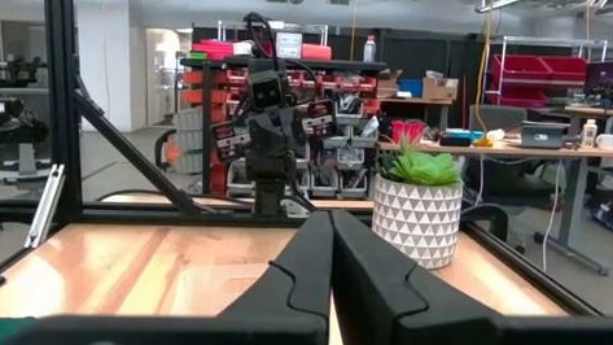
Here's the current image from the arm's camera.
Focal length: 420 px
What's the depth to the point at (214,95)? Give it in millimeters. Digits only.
2545

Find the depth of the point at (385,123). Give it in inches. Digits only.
102.0

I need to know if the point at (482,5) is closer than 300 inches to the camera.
Yes.

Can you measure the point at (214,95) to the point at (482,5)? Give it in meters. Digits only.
3.881

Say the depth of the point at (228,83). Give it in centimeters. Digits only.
247.7

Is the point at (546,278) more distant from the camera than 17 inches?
Yes.

